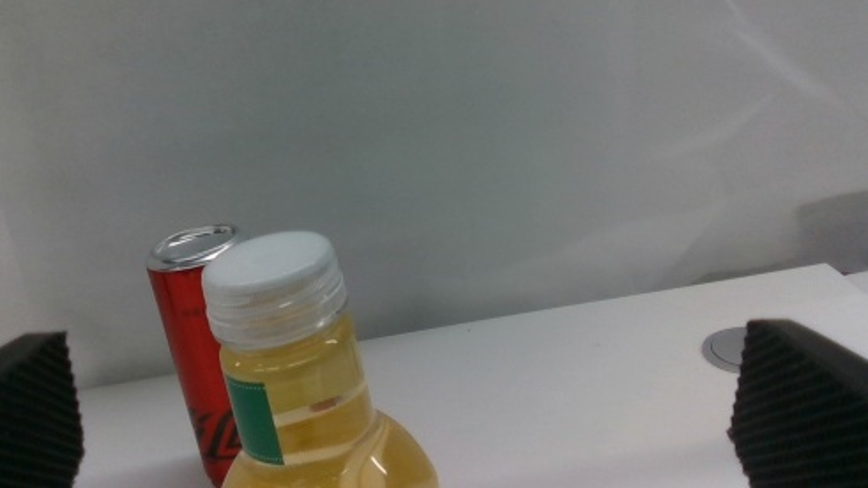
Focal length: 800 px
Would you disagree or agree with calling it a mistake to say the red can at pixel [191, 248] is right of the gripper from the camera's view?
1: disagree
2: agree
Answer: 2
Reading the camera's view from left to right, is the gripper reached before the red can at pixel [191, 248]?
1: no
2: yes
Answer: 1
Treated as a south-up map, would the red can at pixel [191, 248] lie to the south of the bottle at pixel [320, 442]?
1: no
2: yes
Answer: 2
